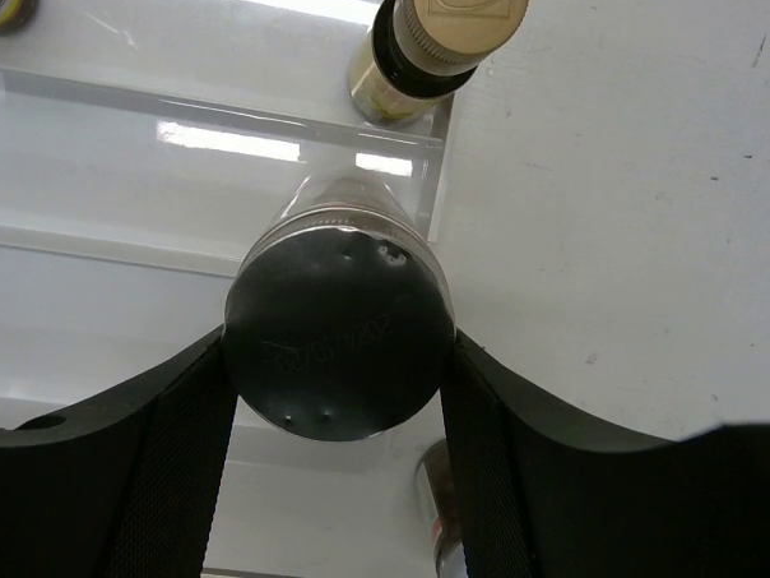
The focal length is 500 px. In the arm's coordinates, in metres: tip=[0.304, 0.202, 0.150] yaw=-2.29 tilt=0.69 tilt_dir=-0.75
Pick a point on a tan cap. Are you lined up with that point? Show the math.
Tan cap: at (436, 29)
Going straight down, the gripper lands at: (341, 334)
Error right in the image: about 0.022 m
Error up in the image: about 0.079 m
Image right, in the arm's axes = (cos(yaw), sin(yaw)) = (cos(-2.29), sin(-2.29)) = (-0.659, -0.752)
Image up, in the arm's axes = (-sin(yaw), cos(yaw)) = (0.752, -0.659)
Move = error right * image right + error up * image up = 0.022 * (-0.659, -0.752) + 0.079 * (0.752, -0.659) = (0.045, -0.069) m
Target = tip + move = (0.304, 0.202) + (0.045, -0.069) = (0.349, 0.133) m
Length of the move = sqrt(0.045^2 + (-0.069)^2) = 0.082 m
Lined up (within 0.02 m)? 0.082 >= 0.02, so no
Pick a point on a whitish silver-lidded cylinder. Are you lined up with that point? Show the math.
Whitish silver-lidded cylinder: at (337, 336)
Going straight down, the gripper lands at: (341, 334)
Error right in the image: about -0.001 m
Error up in the image: about 0.010 m
Image right, in the arm's axes = (cos(yaw), sin(yaw)) = (cos(-2.29), sin(-2.29)) = (-0.659, -0.752)
Image up, in the arm's axes = (-sin(yaw), cos(yaw)) = (0.752, -0.659)
Move = error right * image right + error up * image up = -0.001 * (-0.659, -0.752) + 0.010 * (0.752, -0.659) = (0.008, -0.006) m
Target = tip + move = (0.304, 0.202) + (0.008, -0.006) = (0.312, 0.196) m
Length of the move = sqrt(0.008^2 + (-0.006)^2) = 0.010 m
Lined up (within 0.02 m)? 0.010 < 0.02, so yes
